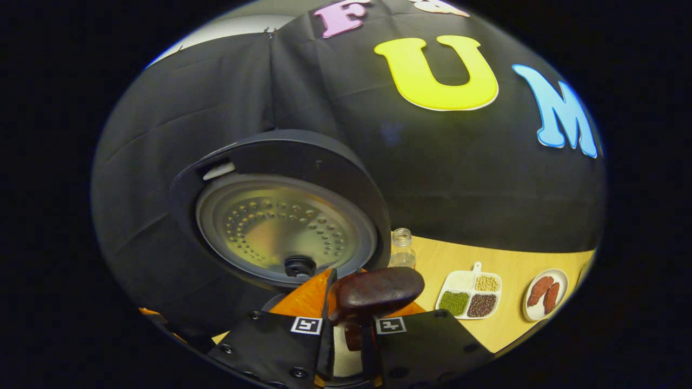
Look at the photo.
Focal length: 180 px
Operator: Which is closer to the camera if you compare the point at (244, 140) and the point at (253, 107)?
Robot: point at (244, 140)
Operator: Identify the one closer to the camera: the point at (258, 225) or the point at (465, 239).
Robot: point at (258, 225)
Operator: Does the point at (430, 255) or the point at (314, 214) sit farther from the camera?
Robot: point at (430, 255)
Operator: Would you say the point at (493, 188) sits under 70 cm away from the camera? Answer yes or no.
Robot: Yes
